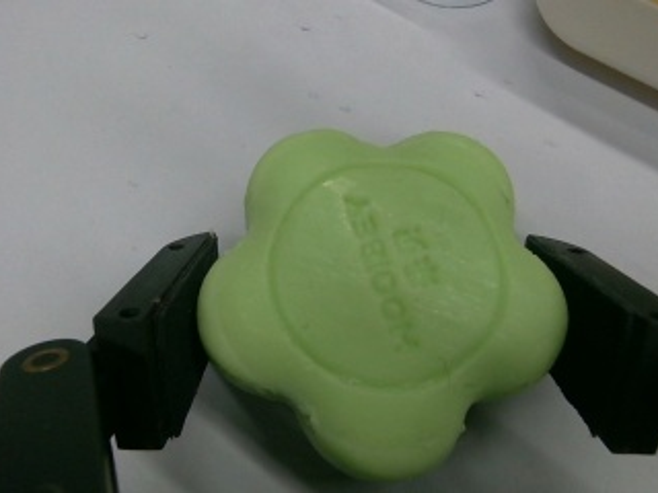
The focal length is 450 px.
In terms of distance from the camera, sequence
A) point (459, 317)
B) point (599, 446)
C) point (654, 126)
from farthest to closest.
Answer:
1. point (654, 126)
2. point (599, 446)
3. point (459, 317)

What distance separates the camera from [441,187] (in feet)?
0.255

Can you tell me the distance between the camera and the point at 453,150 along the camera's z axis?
8.2 cm

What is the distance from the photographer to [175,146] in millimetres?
119

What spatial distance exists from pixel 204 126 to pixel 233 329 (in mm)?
68

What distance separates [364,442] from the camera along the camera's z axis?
6.9cm

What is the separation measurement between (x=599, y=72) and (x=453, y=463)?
11.2cm

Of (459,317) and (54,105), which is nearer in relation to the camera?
(459,317)

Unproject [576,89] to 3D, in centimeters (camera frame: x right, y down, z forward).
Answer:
(6.9, -4.4, 12.4)

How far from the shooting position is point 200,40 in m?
0.129

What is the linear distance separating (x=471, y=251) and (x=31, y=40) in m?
0.137

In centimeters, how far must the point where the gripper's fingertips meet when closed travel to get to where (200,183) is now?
4.8

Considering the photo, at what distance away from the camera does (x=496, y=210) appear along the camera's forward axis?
0.078 m

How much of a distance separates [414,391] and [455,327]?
0.012 metres

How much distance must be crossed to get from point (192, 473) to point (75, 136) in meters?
0.091

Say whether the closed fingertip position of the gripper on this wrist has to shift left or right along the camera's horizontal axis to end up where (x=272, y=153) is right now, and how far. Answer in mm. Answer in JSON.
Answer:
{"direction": "left", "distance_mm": 20}

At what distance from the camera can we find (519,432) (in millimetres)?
98

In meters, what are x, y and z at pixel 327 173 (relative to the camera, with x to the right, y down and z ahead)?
(0.000, -0.013, 0.079)

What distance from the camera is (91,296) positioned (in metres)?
0.107

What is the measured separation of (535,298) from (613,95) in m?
0.085

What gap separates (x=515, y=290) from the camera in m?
0.073

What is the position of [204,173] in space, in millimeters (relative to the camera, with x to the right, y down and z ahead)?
(-32, -19, 116)

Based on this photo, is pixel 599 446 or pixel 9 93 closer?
pixel 599 446

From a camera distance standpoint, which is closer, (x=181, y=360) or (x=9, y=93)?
(x=181, y=360)

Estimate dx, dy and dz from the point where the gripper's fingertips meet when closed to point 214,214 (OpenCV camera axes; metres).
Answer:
(-0.038, -0.015, 0.001)

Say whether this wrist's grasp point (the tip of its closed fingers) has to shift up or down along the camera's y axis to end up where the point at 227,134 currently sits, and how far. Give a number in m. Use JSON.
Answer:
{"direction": "up", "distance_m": 0.036}

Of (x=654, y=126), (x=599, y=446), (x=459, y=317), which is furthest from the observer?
(x=654, y=126)
